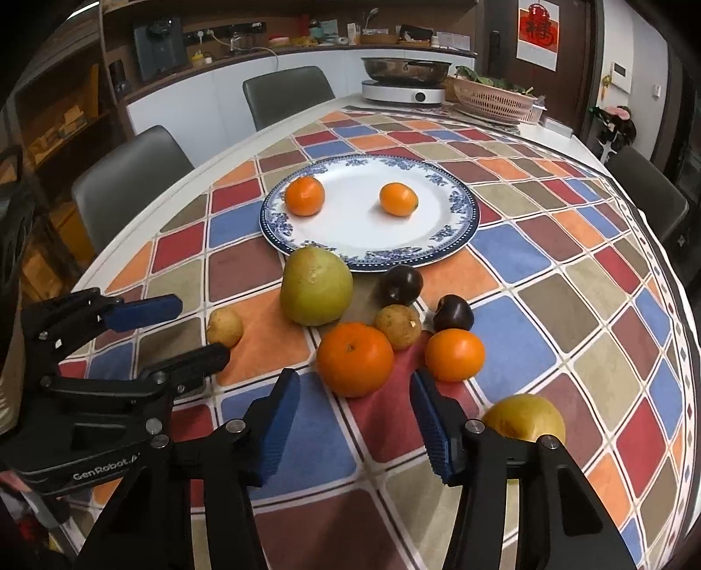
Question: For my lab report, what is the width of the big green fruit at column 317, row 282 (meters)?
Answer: 0.042 meters

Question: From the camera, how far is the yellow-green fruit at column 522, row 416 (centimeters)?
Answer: 9.4 centimeters

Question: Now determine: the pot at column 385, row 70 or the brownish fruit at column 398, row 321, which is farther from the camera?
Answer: the pot

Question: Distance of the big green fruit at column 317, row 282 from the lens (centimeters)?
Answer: 15.0 centimeters

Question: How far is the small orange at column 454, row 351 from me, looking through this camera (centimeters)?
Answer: 13.6 centimeters

